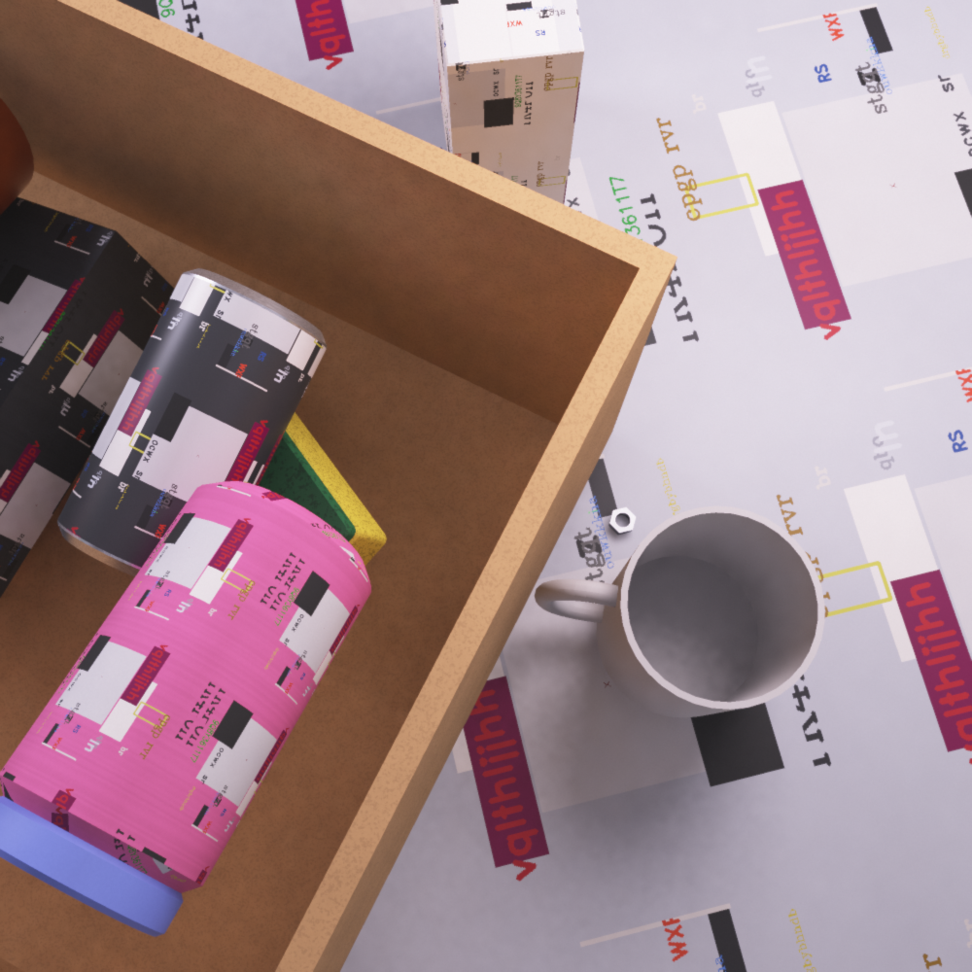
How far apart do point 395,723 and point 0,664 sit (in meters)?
0.215

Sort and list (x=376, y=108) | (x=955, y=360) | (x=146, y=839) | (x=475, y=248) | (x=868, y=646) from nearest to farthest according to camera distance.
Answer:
1. (x=146, y=839)
2. (x=475, y=248)
3. (x=868, y=646)
4. (x=955, y=360)
5. (x=376, y=108)

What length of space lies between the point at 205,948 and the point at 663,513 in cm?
32.8

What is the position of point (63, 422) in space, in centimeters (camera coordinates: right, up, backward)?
(-20.8, 3.1, -52.3)

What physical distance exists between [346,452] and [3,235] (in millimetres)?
206

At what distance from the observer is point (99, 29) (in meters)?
0.423

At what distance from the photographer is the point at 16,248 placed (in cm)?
52.6

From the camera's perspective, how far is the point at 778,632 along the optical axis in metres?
0.530

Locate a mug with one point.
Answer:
(703,613)

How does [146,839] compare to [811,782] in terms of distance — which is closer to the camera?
[146,839]

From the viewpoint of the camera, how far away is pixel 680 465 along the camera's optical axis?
1.961ft

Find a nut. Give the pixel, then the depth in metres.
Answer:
(625, 513), 0.585 metres

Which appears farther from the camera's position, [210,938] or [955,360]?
[955,360]

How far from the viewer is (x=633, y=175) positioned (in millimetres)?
642

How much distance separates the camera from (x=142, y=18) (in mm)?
415

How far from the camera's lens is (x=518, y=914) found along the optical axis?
54.0cm

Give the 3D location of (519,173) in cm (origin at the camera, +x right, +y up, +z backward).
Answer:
(1.8, 16.9, -57.3)

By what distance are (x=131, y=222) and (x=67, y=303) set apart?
0.151 meters

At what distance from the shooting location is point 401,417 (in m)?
0.602
